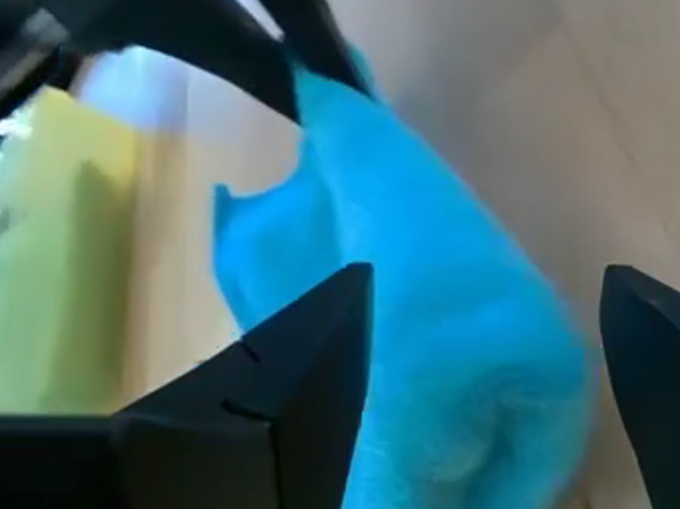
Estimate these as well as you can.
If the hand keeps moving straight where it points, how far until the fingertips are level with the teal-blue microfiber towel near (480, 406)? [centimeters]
0.7 cm
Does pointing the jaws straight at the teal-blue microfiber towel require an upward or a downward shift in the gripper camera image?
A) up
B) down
B
